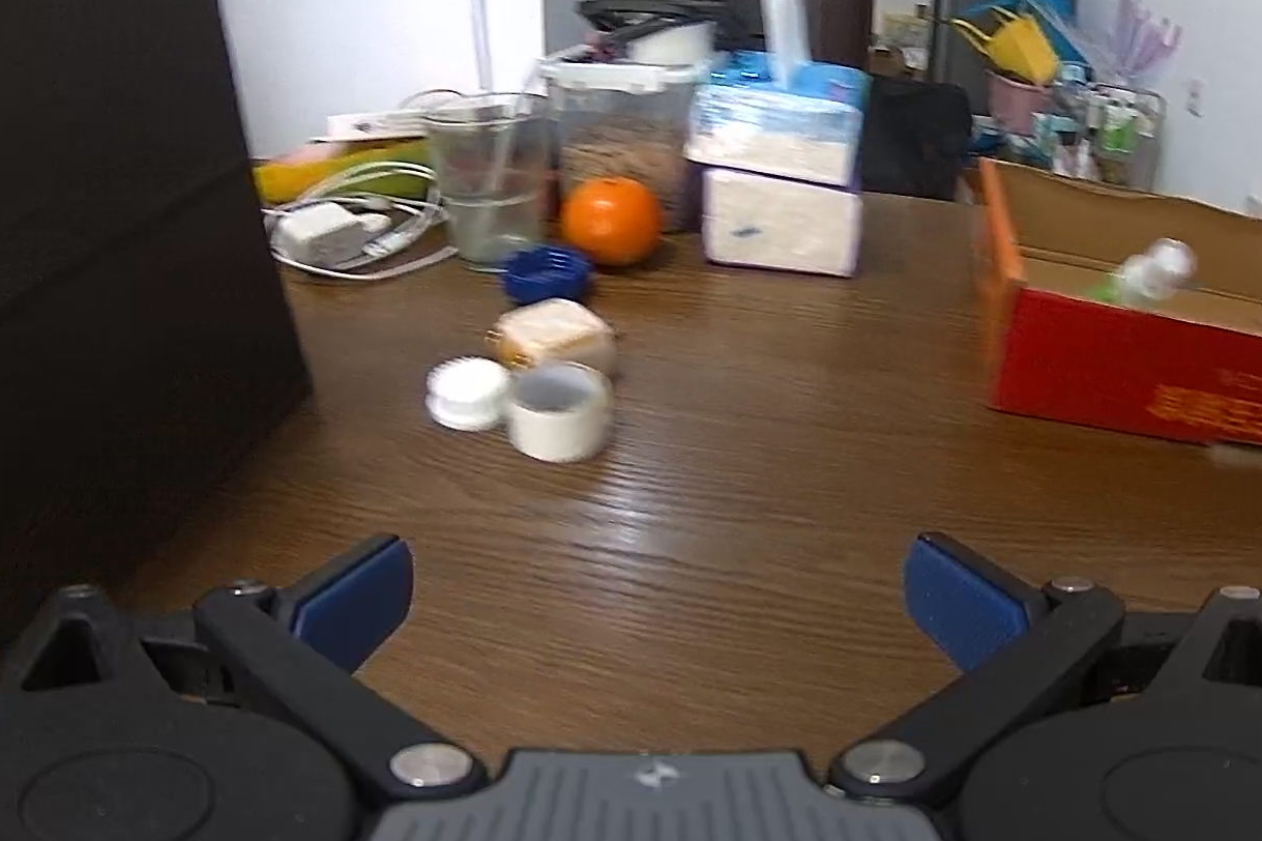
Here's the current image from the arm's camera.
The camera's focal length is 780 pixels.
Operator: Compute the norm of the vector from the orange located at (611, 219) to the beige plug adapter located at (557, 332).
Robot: 141 mm
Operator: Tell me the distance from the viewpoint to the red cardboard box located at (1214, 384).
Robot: 319 mm
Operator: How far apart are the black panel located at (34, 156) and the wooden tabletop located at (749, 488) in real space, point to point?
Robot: 321 mm
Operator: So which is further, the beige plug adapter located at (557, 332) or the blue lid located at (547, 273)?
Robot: The blue lid
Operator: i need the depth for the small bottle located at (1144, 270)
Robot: 303 mm
